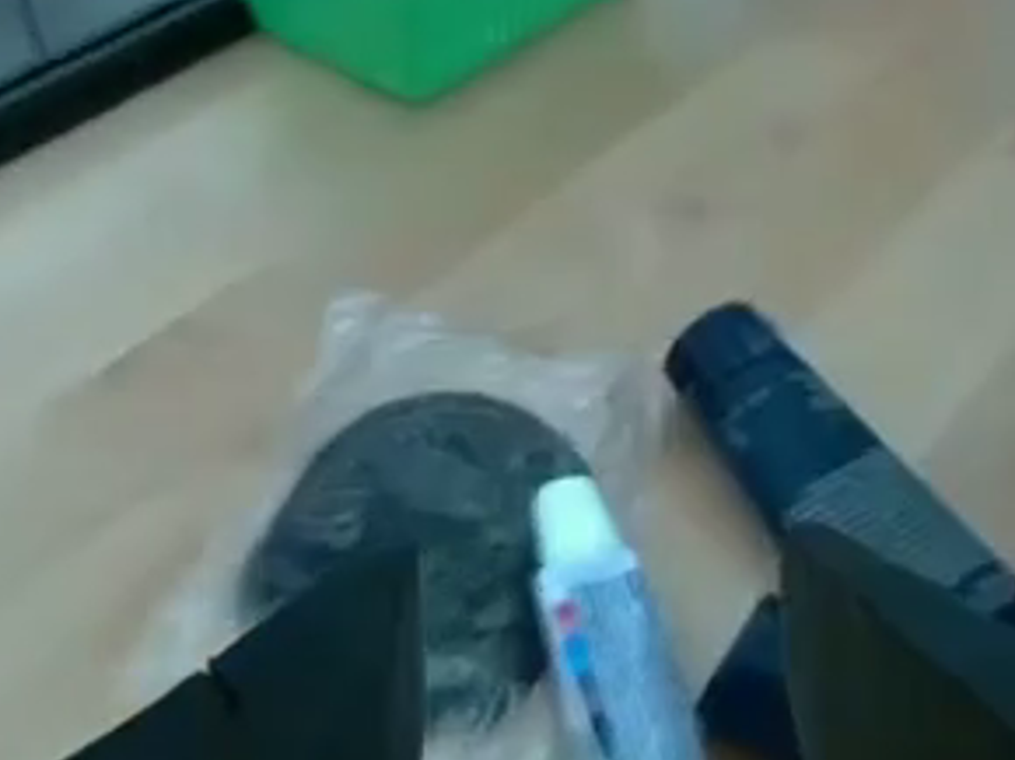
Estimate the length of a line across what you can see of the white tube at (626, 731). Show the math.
True size ≈ 2.2 cm
Edges: (573, 744), (693, 717)
Size in pixels = √((693 − 573)² + (744 − 717)²) = 123 px
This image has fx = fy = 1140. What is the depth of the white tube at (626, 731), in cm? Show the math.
Distance = focal length × true size / size in pixels = 1140 × 2.2 / 123 = 20.4 cm
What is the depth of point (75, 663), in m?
0.246
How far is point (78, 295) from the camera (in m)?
0.333
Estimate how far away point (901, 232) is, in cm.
32.6
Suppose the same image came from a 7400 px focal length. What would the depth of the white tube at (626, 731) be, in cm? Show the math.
Distance = focal length × true size / size in pixels = 7400 × 2.2 / 123 = 132.4 cm
